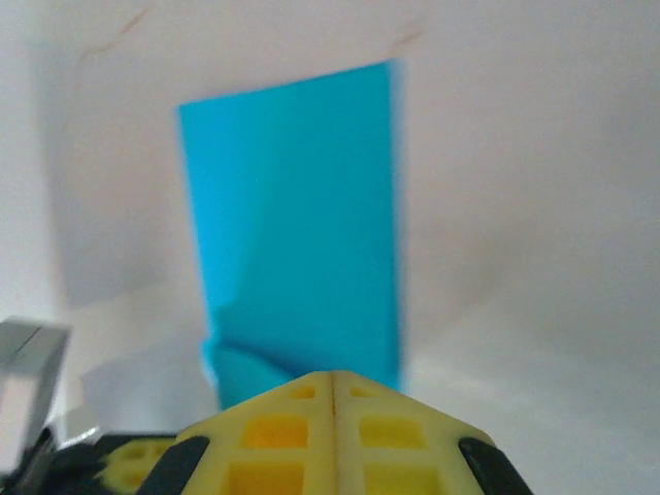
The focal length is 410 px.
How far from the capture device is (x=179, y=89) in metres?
0.166

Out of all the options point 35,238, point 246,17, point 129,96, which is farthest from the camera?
point 35,238

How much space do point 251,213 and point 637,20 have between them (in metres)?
0.122

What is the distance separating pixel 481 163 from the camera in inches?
3.93

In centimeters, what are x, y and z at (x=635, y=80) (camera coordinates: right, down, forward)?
(6.0, -3.3, 7.9)

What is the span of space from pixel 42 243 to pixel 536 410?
0.346m

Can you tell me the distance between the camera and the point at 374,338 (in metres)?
0.132

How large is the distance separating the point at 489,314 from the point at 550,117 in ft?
0.164

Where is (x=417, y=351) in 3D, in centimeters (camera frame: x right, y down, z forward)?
(2.7, 3.1, 12.3)

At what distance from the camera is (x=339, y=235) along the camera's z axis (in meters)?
0.132

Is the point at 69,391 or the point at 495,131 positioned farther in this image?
the point at 69,391

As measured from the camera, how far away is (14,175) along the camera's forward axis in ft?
1.041

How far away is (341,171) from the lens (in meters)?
0.125

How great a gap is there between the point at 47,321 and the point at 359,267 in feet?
1.105

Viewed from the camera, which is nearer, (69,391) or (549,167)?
(549,167)

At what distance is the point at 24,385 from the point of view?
13.7 cm

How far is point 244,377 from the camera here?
0.582 ft

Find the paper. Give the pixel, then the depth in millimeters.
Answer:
[300,228], 141 millimeters
